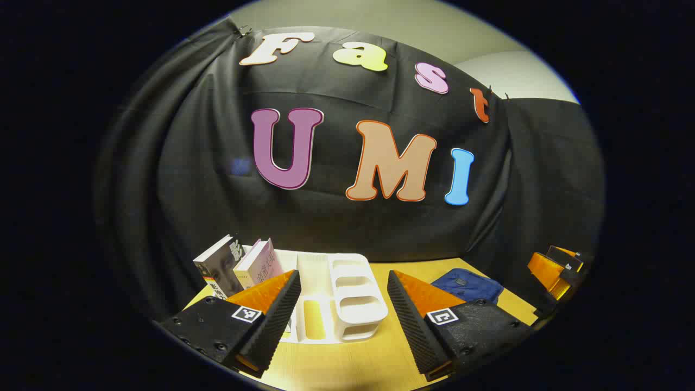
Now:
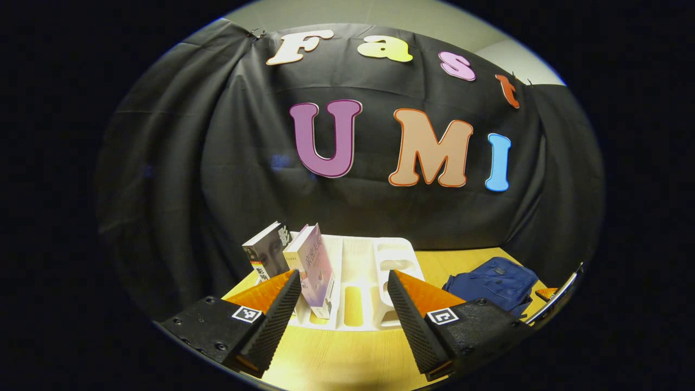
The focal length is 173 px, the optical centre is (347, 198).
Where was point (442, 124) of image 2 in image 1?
[405, 137]
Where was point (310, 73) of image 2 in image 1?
[279, 77]
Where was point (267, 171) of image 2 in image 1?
[223, 178]
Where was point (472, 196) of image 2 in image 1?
[431, 210]
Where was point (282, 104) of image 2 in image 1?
[245, 108]
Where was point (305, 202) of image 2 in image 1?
[260, 214]
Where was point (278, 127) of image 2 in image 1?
[238, 133]
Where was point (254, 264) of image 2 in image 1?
[207, 279]
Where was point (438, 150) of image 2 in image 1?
[399, 164]
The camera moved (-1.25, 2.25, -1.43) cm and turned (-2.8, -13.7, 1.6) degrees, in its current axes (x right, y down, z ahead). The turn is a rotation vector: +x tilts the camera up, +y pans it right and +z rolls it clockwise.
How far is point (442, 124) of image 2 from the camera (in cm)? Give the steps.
Same point in image 1: (405, 137)
Lens distortion: too large to triangulate
Depth ≈ 50.3 cm
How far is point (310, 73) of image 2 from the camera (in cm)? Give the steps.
Same point in image 1: (279, 77)
Lens distortion: too large to triangulate
Depth ≈ 50.0 cm
